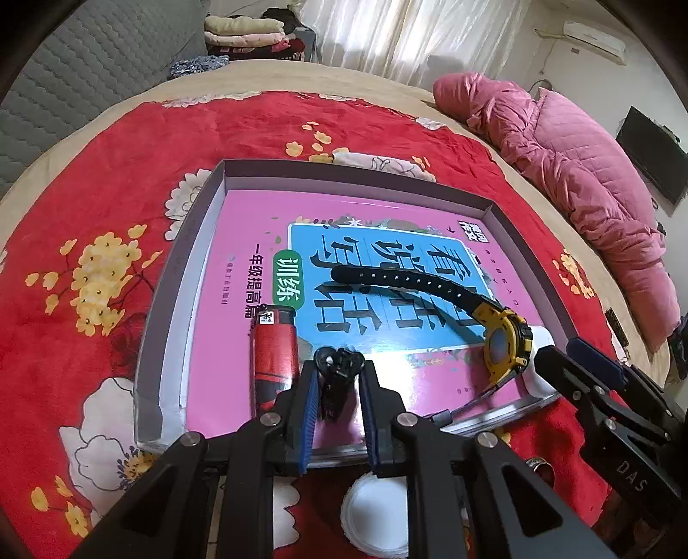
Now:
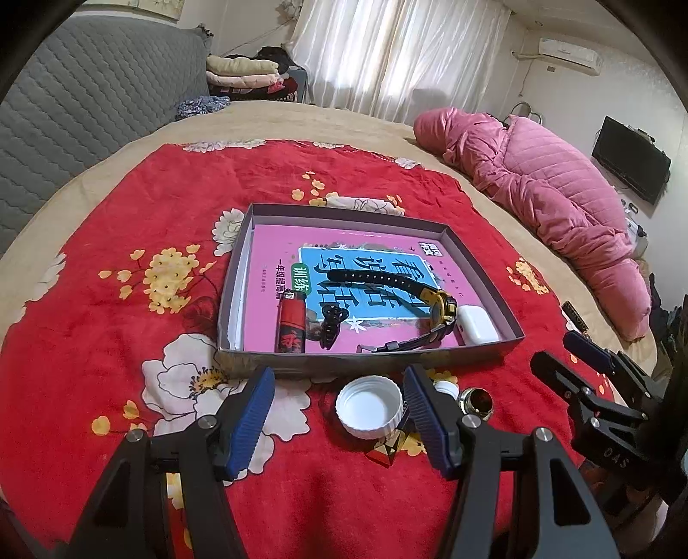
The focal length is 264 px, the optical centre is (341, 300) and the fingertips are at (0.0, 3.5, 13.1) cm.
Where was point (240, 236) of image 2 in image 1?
[193, 210]
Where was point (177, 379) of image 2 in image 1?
[101, 460]
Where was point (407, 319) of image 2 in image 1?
[453, 350]
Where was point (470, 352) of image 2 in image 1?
[536, 406]
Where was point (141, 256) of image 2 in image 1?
[71, 249]
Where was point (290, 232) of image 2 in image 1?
[276, 200]
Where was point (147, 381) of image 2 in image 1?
[68, 456]
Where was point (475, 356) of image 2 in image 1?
[538, 408]
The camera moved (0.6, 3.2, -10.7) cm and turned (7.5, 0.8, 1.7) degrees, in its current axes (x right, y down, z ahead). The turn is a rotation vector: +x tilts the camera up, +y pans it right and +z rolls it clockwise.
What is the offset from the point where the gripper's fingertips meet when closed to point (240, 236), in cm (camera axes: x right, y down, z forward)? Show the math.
Same point in image 1: (193, 210)
Lens distortion: too large to triangulate
Estimated depth ≈ 26.6 cm
Right of the camera ≈ -11.0 cm
Down from the camera ≈ -7.0 cm
Offset = (right, down, depth) − fingertips = (-11.0, -7.0, 26.6) − (0.0, 3.5, 13.1) = (-11.0, -10.5, 13.5) cm
Would the fingertips close on that exact spot? no
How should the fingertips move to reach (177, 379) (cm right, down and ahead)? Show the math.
Same point in image 1: (101, 460)
Lens distortion: too large to triangulate
Estimated depth ≈ 16.4 cm
Right of the camera ≈ -12.2 cm
Down from the camera ≈ 5.9 cm
Offset = (right, down, depth) − fingertips = (-12.2, 5.9, 16.4) − (0.0, 3.5, 13.1) = (-12.2, 2.4, 3.3) cm
Would the fingertips close on that exact spot? no
